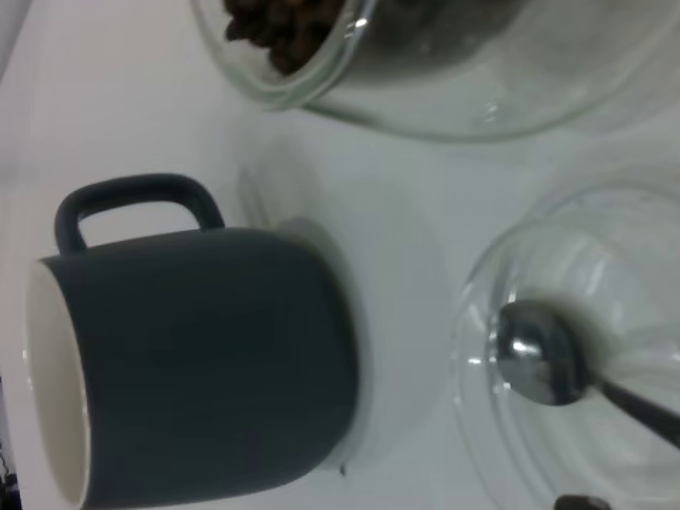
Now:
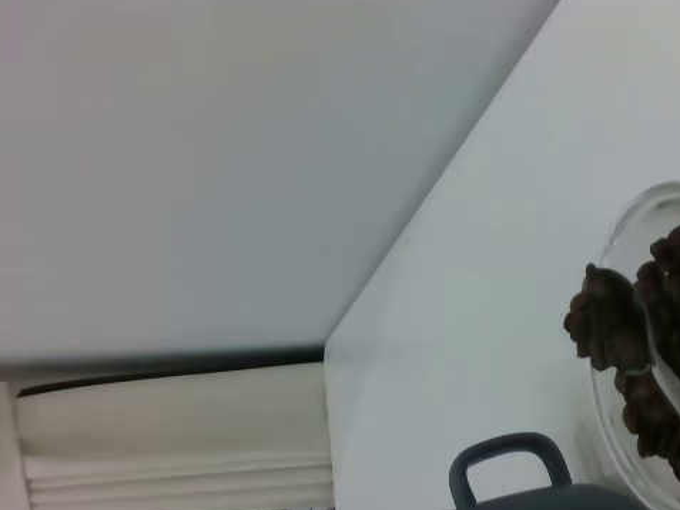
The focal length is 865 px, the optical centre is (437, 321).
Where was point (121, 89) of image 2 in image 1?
out of view
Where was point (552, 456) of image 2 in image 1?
[199, 201]
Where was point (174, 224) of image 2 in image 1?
out of view
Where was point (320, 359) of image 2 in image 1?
out of view
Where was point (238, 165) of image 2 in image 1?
out of view
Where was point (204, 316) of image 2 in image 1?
out of view
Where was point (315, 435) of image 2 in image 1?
out of view
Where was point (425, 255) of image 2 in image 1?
[63, 4]
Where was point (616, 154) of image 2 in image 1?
out of view
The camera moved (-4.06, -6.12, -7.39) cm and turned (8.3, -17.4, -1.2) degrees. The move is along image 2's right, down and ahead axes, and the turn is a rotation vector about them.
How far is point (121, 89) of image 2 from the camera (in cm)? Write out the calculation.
Match in image 1: out of view, so can't triangulate
Estimated depth ≈ 50.2 cm
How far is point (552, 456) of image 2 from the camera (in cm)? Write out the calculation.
Match in image 1: (199, 201)
Lens distortion: small
Corrected for the turn = (199, 201) rotated by (-8.3, 17.4, 1.2) degrees = (470, 328)
Disparity in y = 328 - 456 = -128 px
Pixels from centre = 328 - 321 = 7 px
Depth = (focal length × move down - pixels from centre × move ahead) / disparity = (865 × (-6.12) - 7 × (-7.39)) / (-128) = (-5293.8 - (-51.73)) / (-128) = -5242.07 / (-128) = 41.0 cm
